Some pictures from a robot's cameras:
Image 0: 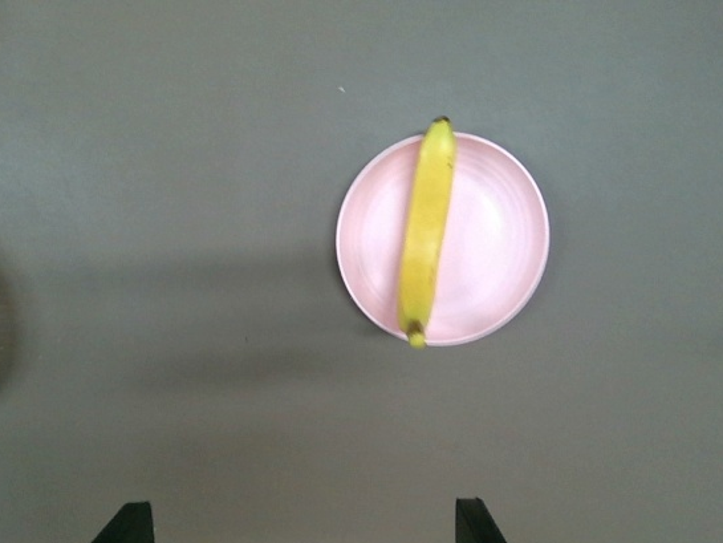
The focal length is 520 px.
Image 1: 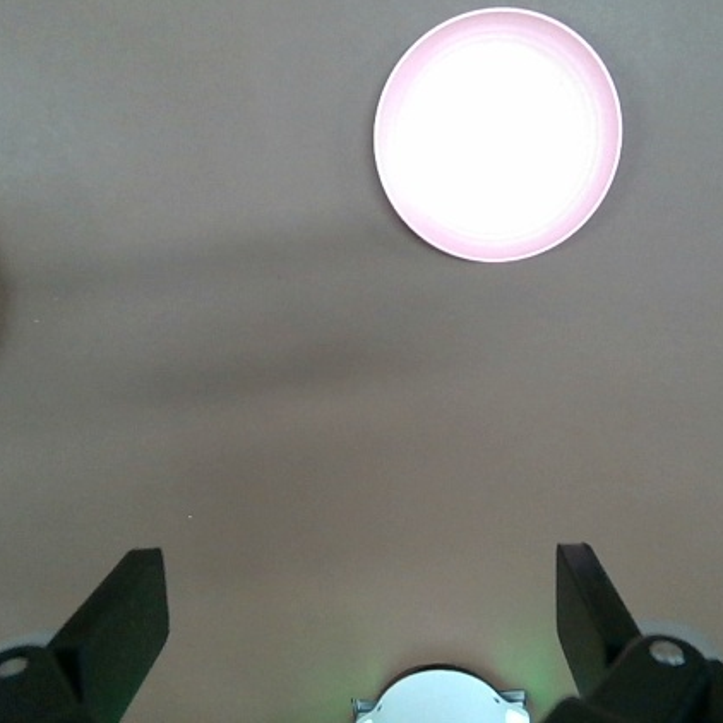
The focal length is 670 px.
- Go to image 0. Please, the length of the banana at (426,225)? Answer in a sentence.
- Along its longest axis, the banana at (426,225) measures 8.0 in.
